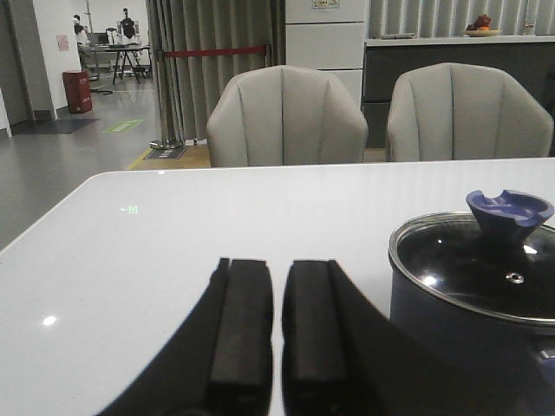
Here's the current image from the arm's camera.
**Question:** depth of the spot at pixel column 75, row 213
Answer in m. Leave out the unit.
**Answer:** 0.672

**Question:** Taking depth into account, what's the distance between the spot at pixel column 295, row 231 and the spot at pixel column 498, row 118, in m? Leave out the unit.
**Answer:** 0.970

**Question:** At what distance from the camera does the spot at pixel column 380, row 277 appear, in m? Leave out the unit.
**Answer:** 0.482

**Question:** Compare the depth of the spot at pixel column 295, row 231 and the spot at pixel column 498, row 118; which is closer to the camera?
**Answer:** spot at pixel column 295, row 231

